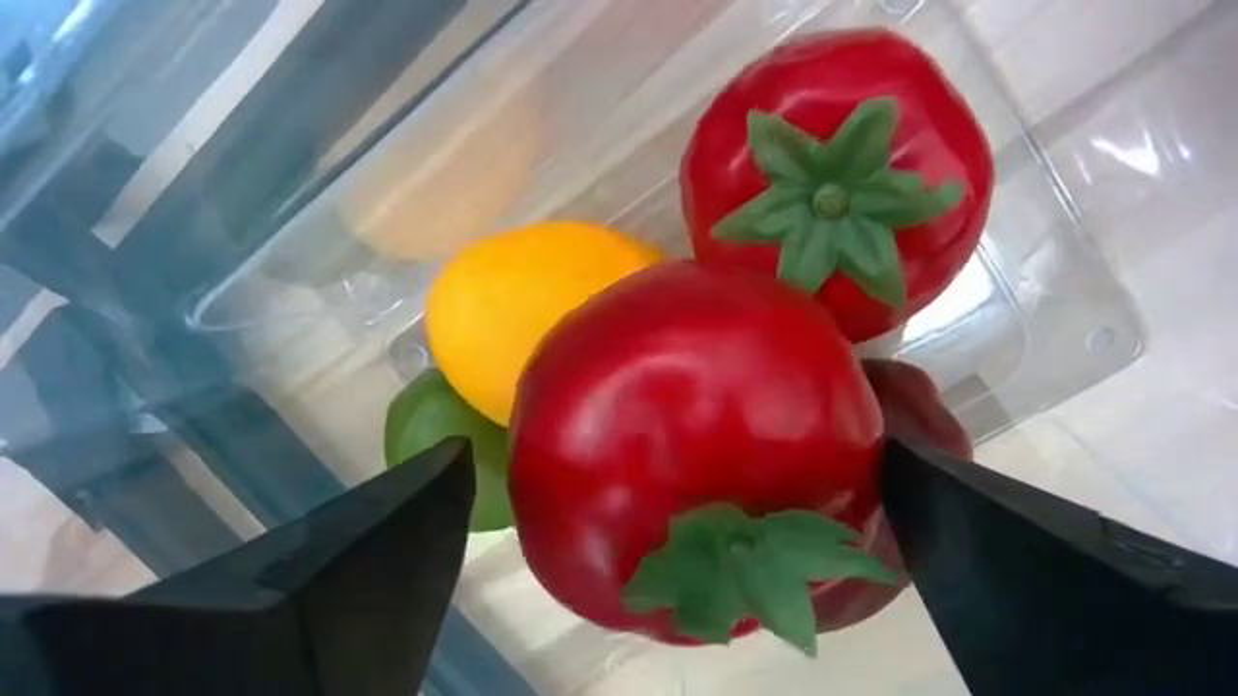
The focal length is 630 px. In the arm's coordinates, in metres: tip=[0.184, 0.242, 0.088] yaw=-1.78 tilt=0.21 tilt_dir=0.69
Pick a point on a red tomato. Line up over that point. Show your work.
Red tomato: at (699, 455)
Spot straight below the gripper: (682, 462)
Gap right in the image ≈ 0.003 m
Gap up in the image ≈ 0.008 m
Image right, in the arm's axes = (cos(yaw), sin(yaw)) = (cos(-1.78), sin(-1.78)) = (-0.208, -0.978)
Image up, in the arm's axes = (-sin(yaw), cos(yaw)) = (0.978, -0.208)
Move = gap right · image right + gap up · image up = 0.003 · (-0.208, -0.978) + 0.008 · (0.978, -0.208) = (0.007, -0.005) m
New position = tip + move = (0.184, 0.242) + (0.007, -0.005) = (0.191, 0.237) m
Distance to move = √(0.007² + (-0.005)²) = 0.009 m
Lined up before the move (within 0.02 m)? 0.009 < 0.02, so yes
